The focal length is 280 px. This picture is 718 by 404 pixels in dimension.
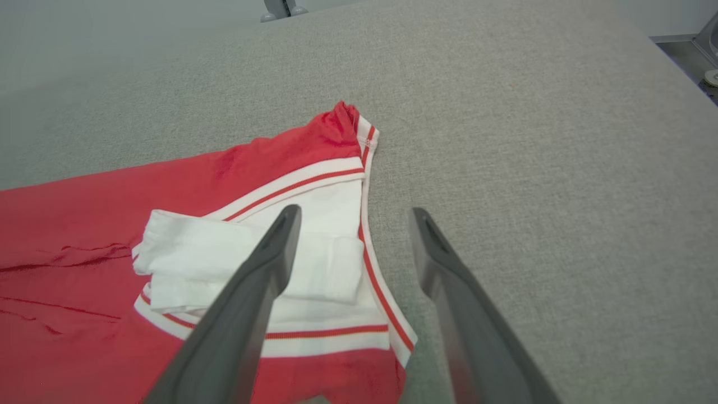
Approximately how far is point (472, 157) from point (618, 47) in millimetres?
187

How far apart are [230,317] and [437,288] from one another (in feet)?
0.181

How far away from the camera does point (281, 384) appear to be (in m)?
0.142

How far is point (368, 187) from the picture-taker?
190 millimetres

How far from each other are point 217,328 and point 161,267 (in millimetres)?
129

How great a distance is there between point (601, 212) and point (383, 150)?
5.69 inches

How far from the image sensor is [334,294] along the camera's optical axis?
15.1 cm

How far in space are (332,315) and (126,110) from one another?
0.306m

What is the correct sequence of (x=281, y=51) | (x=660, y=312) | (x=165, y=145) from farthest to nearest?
1. (x=281, y=51)
2. (x=165, y=145)
3. (x=660, y=312)

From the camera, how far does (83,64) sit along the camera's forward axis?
64.6 centimetres

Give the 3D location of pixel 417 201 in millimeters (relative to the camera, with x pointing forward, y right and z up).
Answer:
(182, 39, -2)

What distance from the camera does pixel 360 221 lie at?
0.580ft

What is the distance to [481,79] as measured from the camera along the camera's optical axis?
22.5 cm

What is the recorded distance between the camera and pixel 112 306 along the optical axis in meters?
0.178

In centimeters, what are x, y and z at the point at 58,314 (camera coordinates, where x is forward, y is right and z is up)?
(17.6, -20.6, -8.0)

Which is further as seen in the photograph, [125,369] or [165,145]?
[165,145]

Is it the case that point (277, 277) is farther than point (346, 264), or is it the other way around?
point (346, 264)

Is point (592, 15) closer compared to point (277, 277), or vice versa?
point (277, 277)

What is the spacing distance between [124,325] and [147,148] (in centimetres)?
15.4

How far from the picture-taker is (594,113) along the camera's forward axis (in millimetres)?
198

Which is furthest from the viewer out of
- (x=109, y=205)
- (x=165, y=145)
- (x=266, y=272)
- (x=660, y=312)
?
(x=165, y=145)

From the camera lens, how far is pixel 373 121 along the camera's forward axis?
21.7cm

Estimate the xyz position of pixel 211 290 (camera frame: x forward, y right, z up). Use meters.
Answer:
(0.156, -0.084, -0.053)
